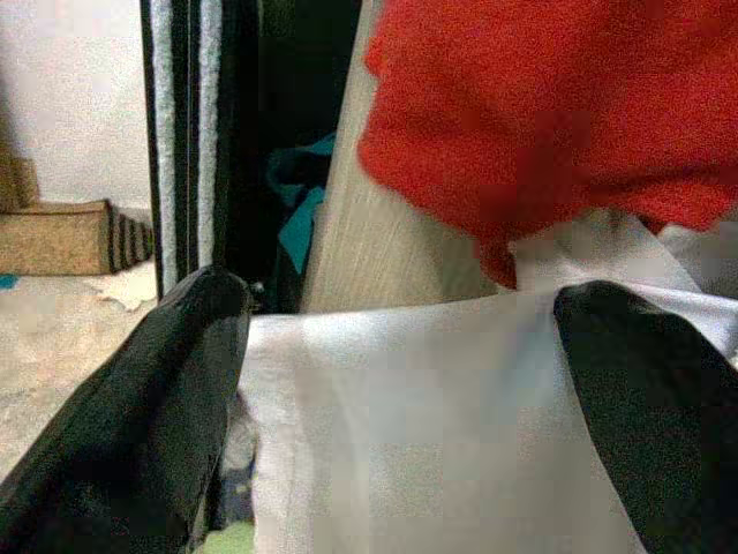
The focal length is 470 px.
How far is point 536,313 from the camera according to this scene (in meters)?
0.10

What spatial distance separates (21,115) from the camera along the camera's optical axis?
89.1 centimetres

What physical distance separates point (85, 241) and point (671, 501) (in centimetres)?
105.8

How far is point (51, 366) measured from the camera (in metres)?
0.86

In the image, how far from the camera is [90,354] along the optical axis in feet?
2.89

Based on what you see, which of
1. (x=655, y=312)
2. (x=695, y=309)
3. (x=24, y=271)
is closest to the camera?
(x=655, y=312)

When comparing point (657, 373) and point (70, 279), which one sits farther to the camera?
point (70, 279)

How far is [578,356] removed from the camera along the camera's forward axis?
9.4 centimetres

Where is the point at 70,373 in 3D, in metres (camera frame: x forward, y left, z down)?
(0.859, 0.552, 0.188)

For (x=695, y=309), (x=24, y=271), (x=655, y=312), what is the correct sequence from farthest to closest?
1. (x=24, y=271)
2. (x=695, y=309)
3. (x=655, y=312)

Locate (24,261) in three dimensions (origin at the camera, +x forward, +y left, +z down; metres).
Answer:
(0.913, 0.677, -0.020)

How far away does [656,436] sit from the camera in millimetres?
68

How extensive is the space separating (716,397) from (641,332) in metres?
0.01

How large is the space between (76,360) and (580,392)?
3.244ft

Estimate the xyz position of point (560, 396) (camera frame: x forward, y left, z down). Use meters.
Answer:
(0.100, -0.041, 0.027)

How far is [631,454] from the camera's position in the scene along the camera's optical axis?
0.250ft

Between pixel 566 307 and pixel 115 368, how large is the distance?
8.3cm

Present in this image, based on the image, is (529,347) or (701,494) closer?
(701,494)

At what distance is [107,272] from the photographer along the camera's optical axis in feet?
3.06

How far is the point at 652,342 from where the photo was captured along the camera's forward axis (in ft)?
0.23

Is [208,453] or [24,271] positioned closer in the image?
[208,453]

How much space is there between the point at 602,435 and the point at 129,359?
81mm

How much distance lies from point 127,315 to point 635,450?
0.99 meters
